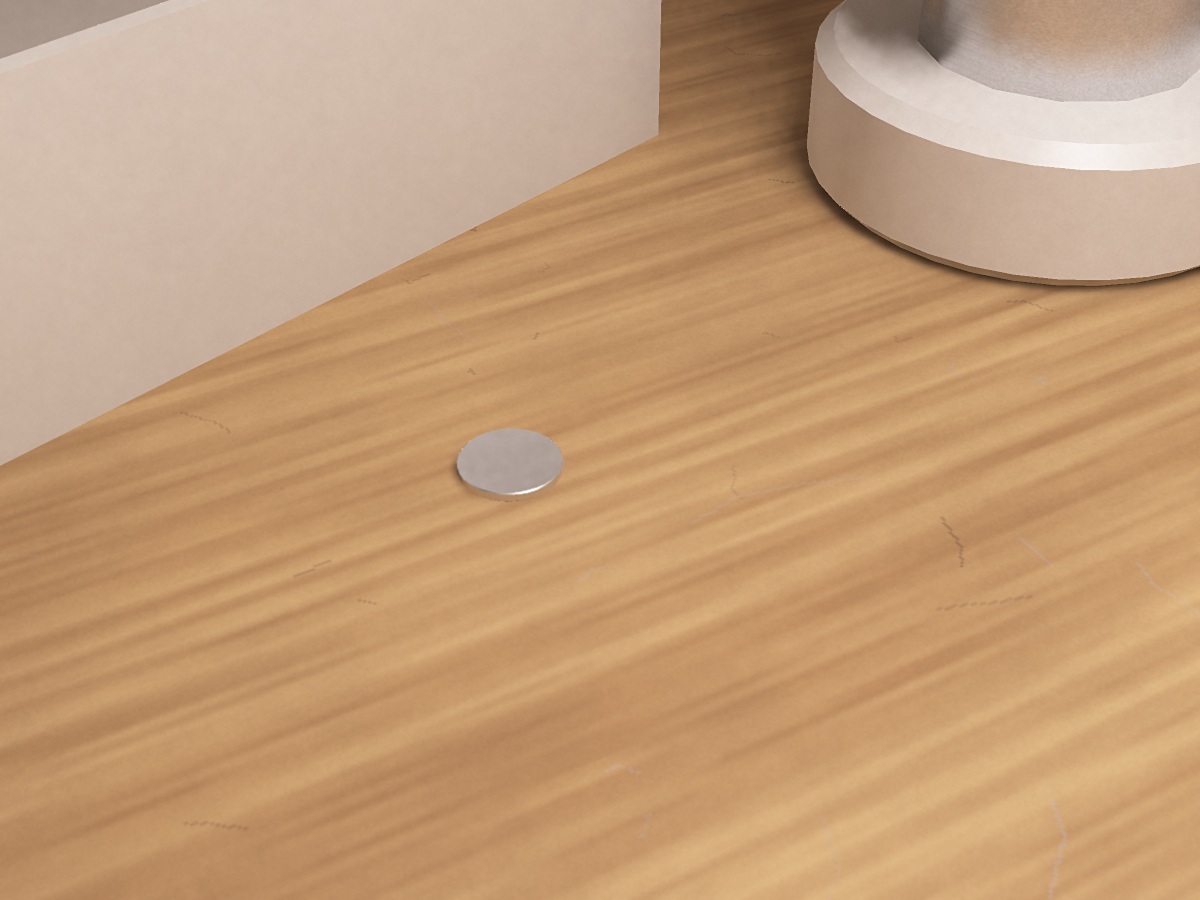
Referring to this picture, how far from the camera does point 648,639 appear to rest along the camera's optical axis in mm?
282

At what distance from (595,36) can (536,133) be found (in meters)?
0.03

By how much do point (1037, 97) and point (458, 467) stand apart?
156 millimetres

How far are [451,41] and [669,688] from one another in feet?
0.53

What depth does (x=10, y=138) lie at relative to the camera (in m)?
0.29

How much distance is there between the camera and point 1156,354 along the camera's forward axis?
349 mm

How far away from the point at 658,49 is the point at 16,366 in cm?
18.0

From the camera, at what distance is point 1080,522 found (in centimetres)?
30.6

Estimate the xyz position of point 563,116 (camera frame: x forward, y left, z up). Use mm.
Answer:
(397, 9, 80)

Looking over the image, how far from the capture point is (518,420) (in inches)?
13.02

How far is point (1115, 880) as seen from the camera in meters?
0.24

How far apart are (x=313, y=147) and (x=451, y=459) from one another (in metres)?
0.07

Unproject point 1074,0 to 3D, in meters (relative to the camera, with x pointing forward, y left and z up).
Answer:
(0.350, -0.100, 0.095)

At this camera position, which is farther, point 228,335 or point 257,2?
point 228,335

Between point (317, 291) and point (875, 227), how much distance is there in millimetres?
128

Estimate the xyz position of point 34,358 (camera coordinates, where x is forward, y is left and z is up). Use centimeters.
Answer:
(31.5, 10.7, 1.7)

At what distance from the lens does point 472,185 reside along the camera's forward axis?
0.38 m

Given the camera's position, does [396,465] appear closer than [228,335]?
Yes

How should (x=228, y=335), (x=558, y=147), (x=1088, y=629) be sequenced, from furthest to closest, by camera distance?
(x=558, y=147)
(x=228, y=335)
(x=1088, y=629)

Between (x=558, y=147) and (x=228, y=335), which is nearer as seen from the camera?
(x=228, y=335)

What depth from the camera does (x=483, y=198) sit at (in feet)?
1.27

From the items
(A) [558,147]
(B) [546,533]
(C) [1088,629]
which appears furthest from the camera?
(A) [558,147]

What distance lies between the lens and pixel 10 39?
1.533 feet
